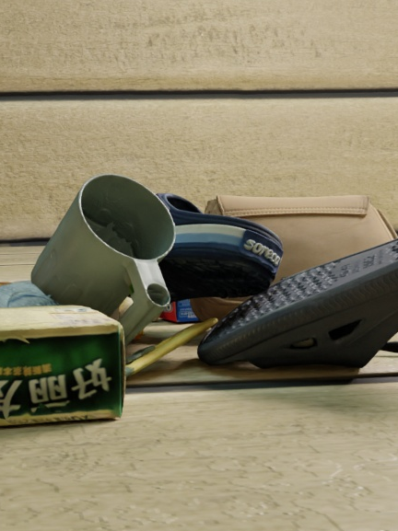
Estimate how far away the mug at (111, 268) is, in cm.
67.2
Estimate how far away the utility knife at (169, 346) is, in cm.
66.6
